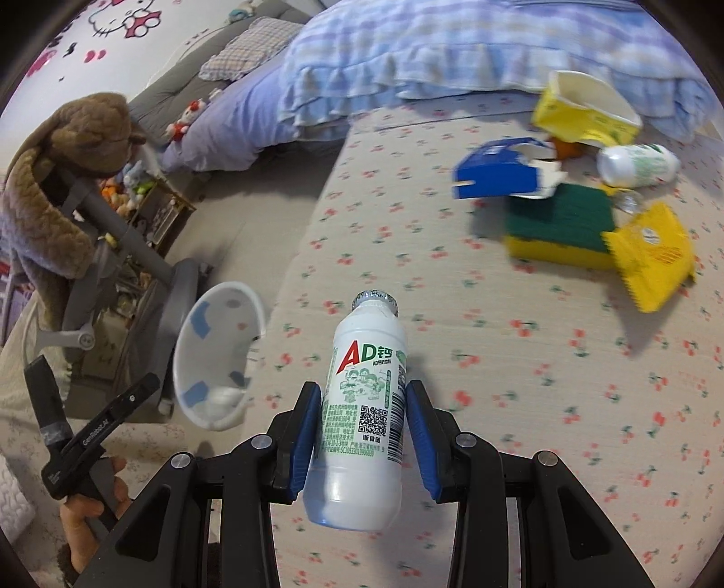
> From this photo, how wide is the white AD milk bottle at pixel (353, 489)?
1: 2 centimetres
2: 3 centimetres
2
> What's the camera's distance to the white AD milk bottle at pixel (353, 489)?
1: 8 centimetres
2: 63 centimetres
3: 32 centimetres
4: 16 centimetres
1
